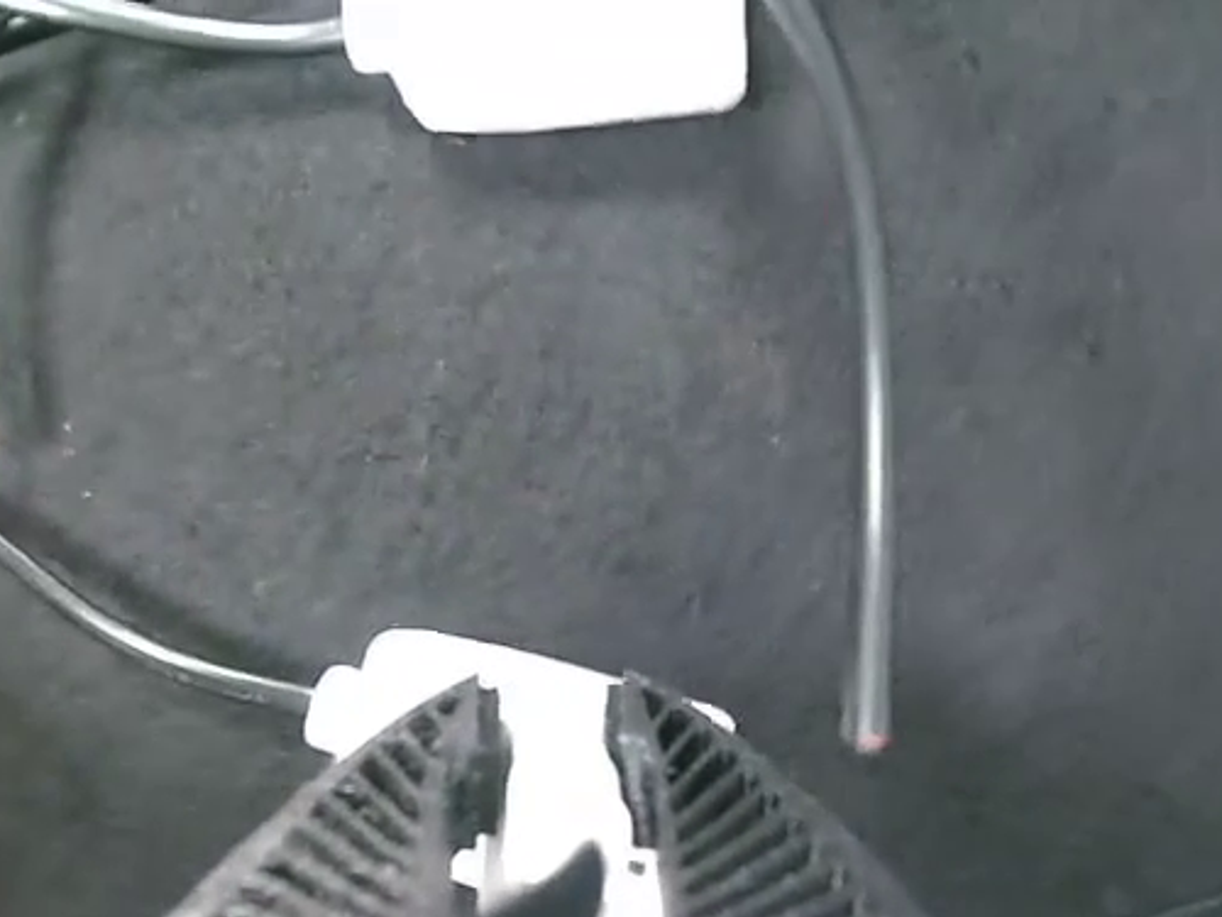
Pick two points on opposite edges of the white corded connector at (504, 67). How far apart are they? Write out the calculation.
Physical span: about 5.5 cm
Endpoints: (355, 67), (746, 67)
Span in pixels = 746 - 355 = 391 px
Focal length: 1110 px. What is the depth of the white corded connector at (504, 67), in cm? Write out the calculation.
Depth = focal length * physical span / span in pixels = 1110 * 5.5 / 391 = 15.6 cm
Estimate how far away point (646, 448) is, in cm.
15.5
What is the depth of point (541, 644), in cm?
15.6
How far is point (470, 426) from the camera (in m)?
0.16
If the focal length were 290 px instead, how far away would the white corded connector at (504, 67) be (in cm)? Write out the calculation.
Depth = focal length * physical span / span in pixels = 290 * 5.5 / 391 = 4.1 cm
